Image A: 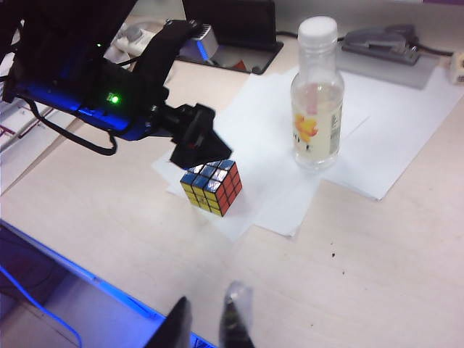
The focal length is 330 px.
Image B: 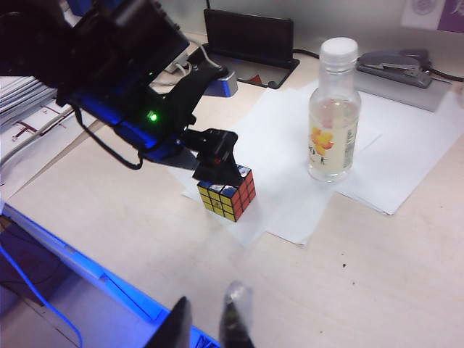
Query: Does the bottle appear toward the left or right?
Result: right
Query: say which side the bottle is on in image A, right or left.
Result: right
